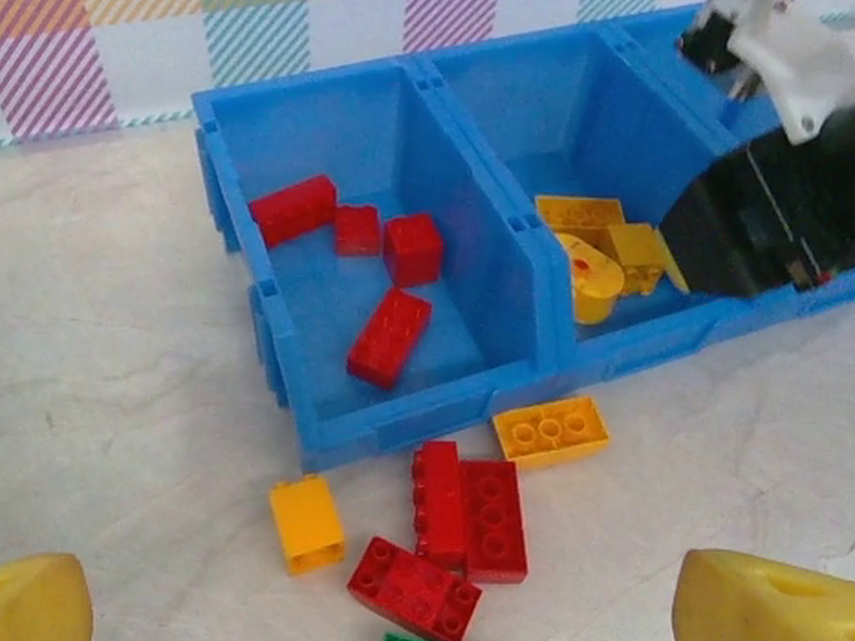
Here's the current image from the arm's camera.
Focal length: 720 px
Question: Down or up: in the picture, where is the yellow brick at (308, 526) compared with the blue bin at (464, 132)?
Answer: down

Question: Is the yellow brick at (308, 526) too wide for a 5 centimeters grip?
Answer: no

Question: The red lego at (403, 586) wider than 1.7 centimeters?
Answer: yes

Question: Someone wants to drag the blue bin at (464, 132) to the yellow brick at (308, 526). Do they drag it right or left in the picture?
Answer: left

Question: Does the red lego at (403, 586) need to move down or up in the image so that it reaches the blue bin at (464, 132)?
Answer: up

